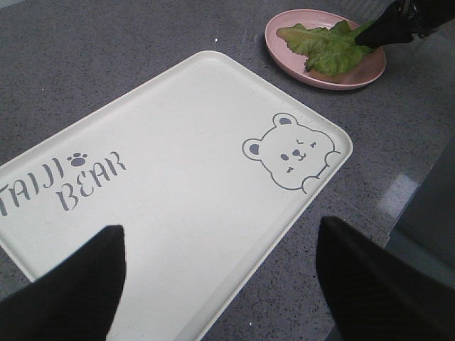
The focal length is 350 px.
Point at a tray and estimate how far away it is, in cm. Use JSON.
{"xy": [183, 161], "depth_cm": 41.9}
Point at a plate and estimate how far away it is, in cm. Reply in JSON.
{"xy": [370, 69], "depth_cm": 56.9}
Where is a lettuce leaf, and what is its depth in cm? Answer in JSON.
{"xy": [332, 51], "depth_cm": 55.8}
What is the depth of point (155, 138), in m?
0.43
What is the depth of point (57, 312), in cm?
7.2
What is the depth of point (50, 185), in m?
0.38
